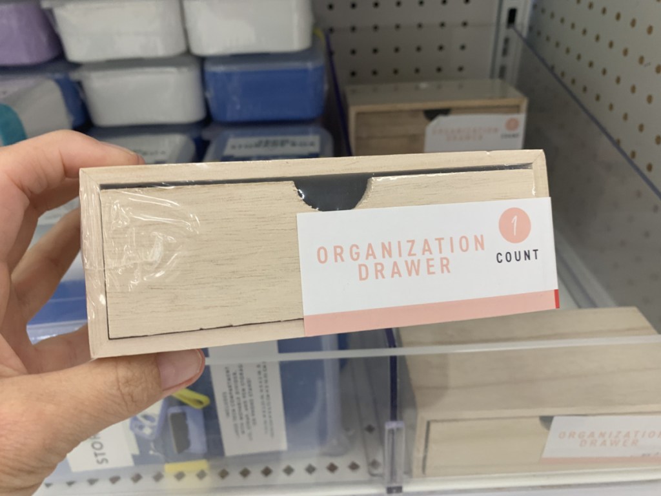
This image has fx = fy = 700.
Seen from the camera, of the packaged product on shelf at pixel (285,247) and the white plastic storage container at pixel (143,92) the further one is the white plastic storage container.
Measured along its longest side, the packaged product on shelf at pixel (285,247) is about 21.5 centimetres.
